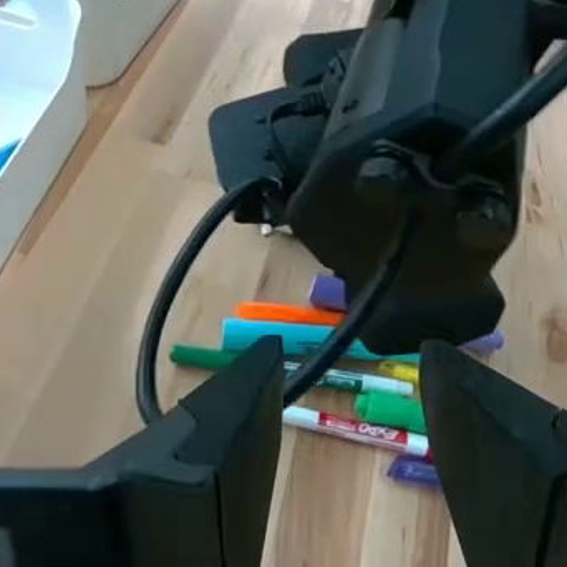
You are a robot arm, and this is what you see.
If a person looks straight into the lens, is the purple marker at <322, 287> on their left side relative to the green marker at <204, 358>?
yes
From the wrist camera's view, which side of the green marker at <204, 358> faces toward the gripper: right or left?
right
